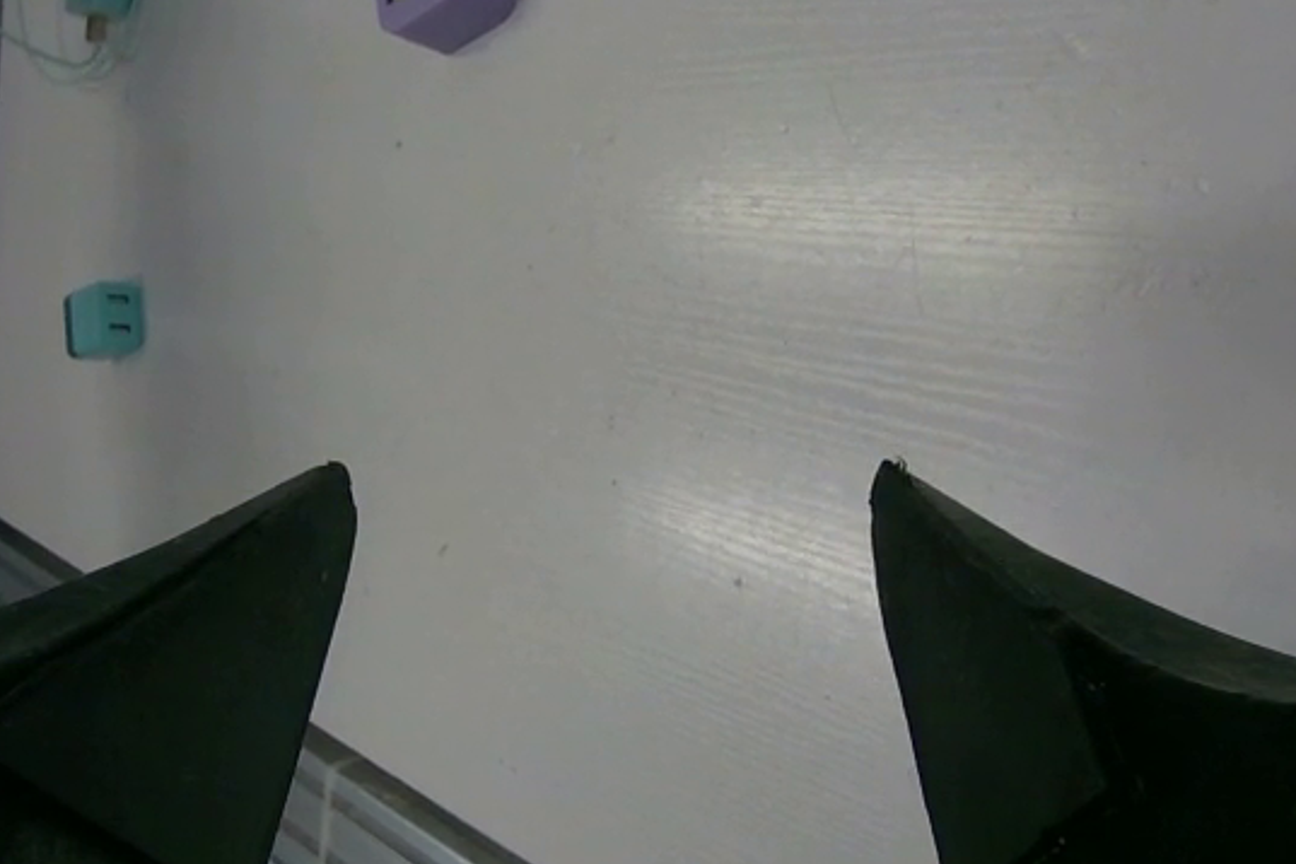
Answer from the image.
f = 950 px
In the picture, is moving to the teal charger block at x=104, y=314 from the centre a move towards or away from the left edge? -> towards
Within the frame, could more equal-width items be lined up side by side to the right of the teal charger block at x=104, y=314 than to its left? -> yes
